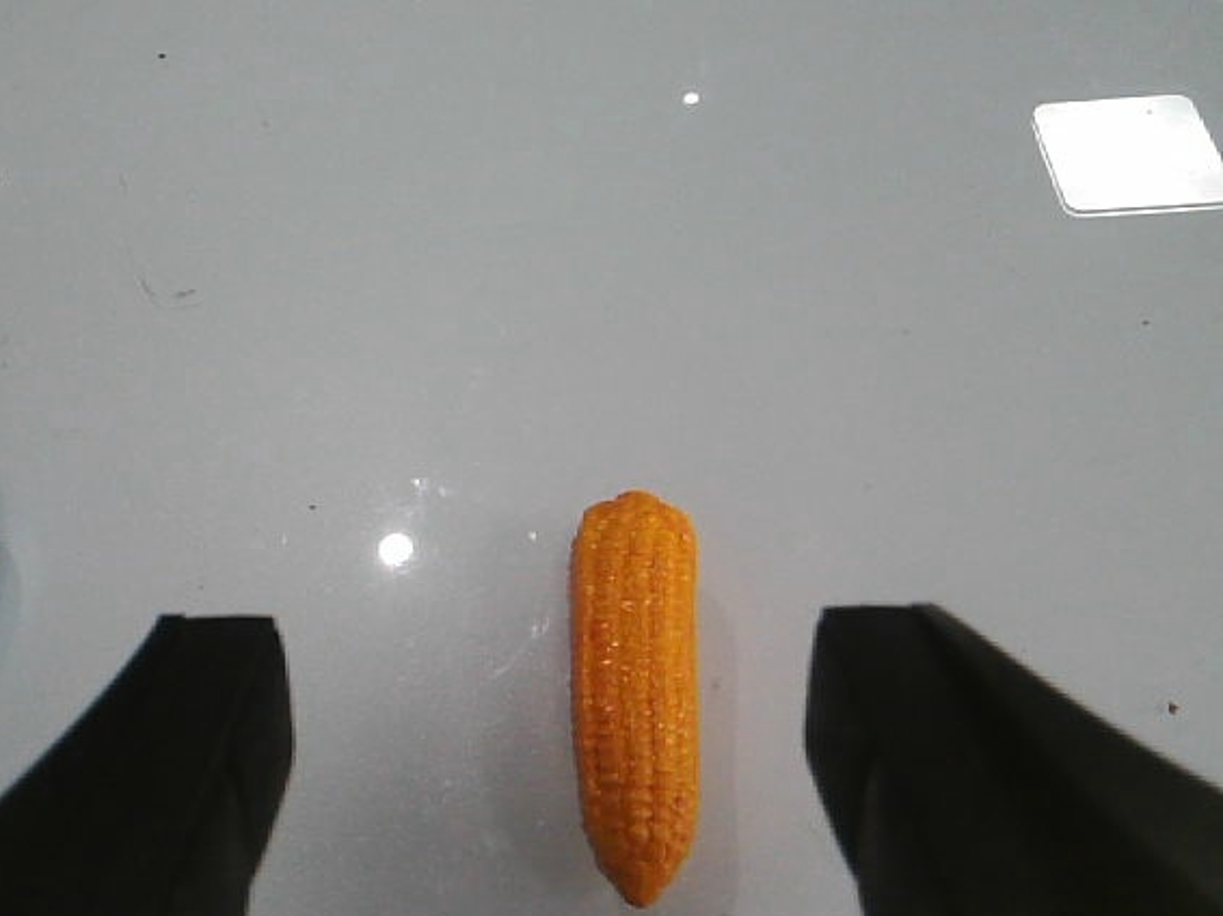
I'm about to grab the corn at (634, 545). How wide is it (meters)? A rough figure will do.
0.04
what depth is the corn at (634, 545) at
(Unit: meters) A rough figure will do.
0.37
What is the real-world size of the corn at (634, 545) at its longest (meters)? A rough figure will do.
0.14
